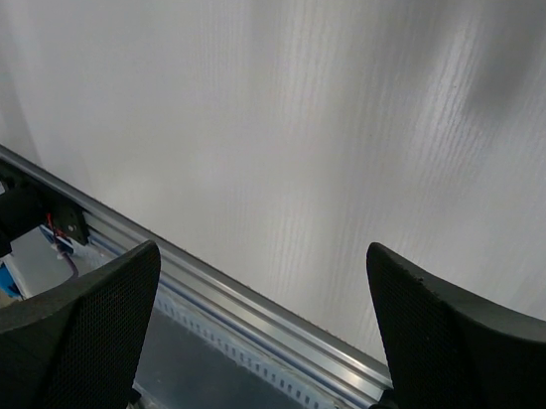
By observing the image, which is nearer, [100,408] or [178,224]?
[100,408]

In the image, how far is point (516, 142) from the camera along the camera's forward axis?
17.9cm

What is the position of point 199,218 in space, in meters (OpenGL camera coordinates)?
(-0.068, -0.013, -0.355)

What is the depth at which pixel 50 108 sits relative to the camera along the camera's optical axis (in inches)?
15.91

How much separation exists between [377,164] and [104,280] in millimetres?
168

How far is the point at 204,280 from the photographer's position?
40.9cm

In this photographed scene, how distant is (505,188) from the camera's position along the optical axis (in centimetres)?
19.2

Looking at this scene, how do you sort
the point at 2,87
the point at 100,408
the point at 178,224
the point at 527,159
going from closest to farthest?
the point at 100,408 < the point at 527,159 < the point at 178,224 < the point at 2,87

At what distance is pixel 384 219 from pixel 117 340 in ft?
0.58

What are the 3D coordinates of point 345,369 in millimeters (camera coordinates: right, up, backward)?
(65, -148, -350)

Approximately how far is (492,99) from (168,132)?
0.763ft

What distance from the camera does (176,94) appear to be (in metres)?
0.29

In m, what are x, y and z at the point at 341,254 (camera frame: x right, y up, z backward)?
(0.049, -0.036, -0.278)

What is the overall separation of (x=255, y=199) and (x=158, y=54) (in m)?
0.13

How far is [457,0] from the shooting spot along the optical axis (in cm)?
16.3

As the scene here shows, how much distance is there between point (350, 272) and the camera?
282 millimetres

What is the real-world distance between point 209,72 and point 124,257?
6.83 inches

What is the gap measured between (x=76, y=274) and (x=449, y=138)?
1.963 ft

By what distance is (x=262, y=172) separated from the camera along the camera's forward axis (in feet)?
0.92

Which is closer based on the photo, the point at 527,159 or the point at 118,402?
the point at 118,402

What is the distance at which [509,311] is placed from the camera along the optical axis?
8.6 centimetres

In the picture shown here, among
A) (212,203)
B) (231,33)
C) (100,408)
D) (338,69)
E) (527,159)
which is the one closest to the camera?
(100,408)

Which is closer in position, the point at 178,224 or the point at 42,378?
the point at 42,378
